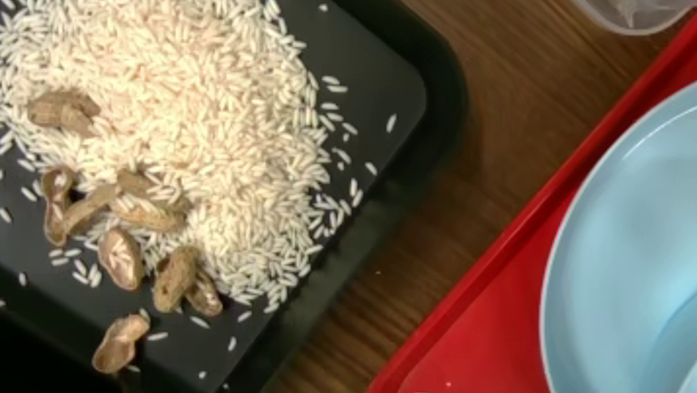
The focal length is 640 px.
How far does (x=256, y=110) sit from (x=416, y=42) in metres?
0.060

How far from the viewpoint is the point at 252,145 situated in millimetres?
228

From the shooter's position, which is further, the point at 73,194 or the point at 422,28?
the point at 73,194

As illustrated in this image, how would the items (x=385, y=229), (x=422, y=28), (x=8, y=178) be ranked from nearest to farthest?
1. (x=422, y=28)
2. (x=385, y=229)
3. (x=8, y=178)

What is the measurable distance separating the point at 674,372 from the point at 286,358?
0.458 ft

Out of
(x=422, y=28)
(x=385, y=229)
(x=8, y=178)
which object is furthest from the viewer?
(x=8, y=178)

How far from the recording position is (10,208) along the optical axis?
247 millimetres

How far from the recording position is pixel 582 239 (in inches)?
9.04

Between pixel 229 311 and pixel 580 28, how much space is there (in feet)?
0.555

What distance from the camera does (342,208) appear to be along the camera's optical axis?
9.40 inches

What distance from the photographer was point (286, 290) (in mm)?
246

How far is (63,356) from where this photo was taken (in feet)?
0.840

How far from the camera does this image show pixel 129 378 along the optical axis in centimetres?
25.7

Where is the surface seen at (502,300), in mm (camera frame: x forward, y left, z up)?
(242, -61, -41)

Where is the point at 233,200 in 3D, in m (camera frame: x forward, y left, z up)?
(0.235, 0.040, -0.002)

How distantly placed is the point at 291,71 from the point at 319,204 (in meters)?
0.048

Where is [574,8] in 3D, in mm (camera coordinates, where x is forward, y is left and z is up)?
(224, -83, 69)

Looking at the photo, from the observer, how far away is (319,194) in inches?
9.37

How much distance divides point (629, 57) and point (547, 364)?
0.118 m

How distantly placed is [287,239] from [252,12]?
0.264 ft

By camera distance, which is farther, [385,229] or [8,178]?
[8,178]

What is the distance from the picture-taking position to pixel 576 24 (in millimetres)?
225
